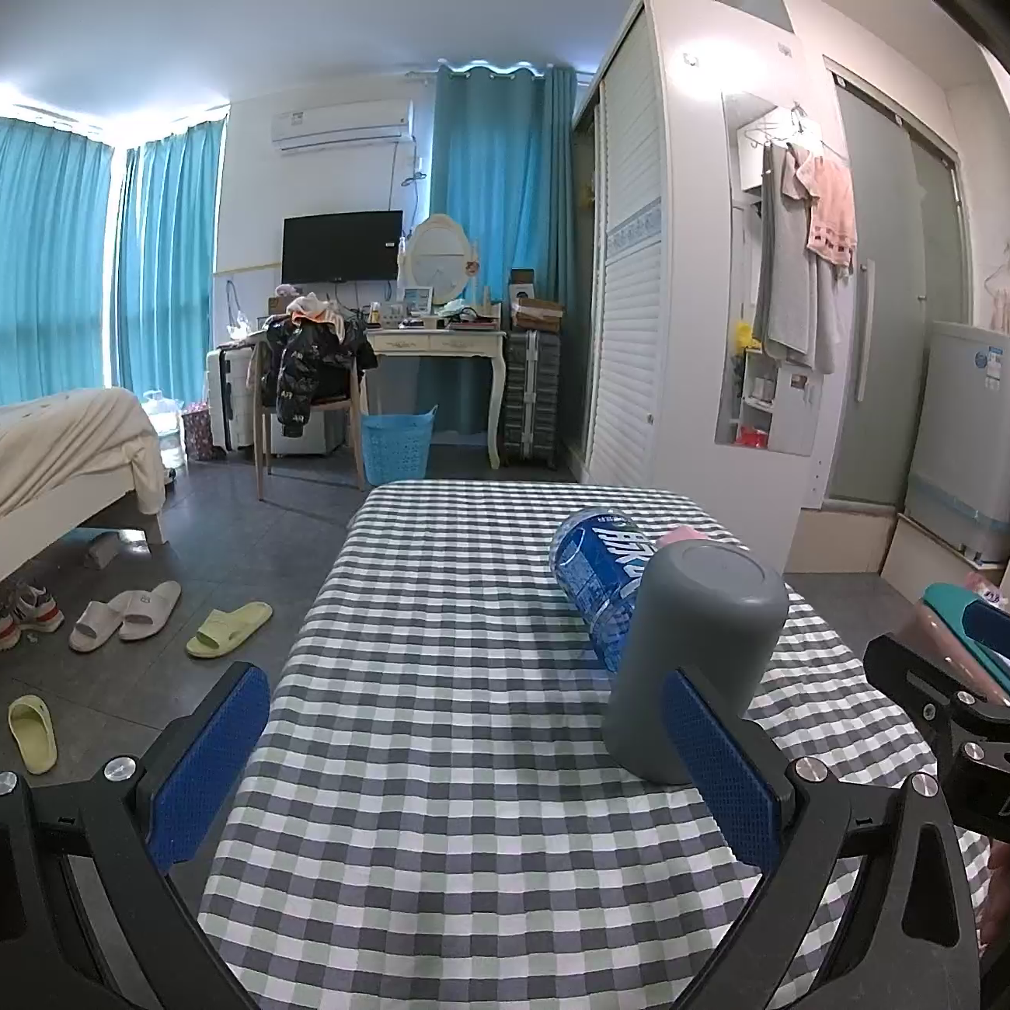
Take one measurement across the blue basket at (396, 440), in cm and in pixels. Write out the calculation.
Physical size ≈ 30.0 cm
Opposite edges: (362, 451), (430, 442)
Apparent size = √((430 - 362)² + (451 - 442)²) = 69 px
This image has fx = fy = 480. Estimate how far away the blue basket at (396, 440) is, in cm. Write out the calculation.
Depth = focal length × physical size / apparent size = 480 × 30.0 / 69 = 208.7 cm
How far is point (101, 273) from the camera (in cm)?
232.3
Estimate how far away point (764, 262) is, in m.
1.038
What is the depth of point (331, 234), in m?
2.345
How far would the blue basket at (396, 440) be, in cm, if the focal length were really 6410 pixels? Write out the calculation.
Depth = focal length × physical size / apparent size = 6410 × 30.0 / 69 = 2787.0 cm
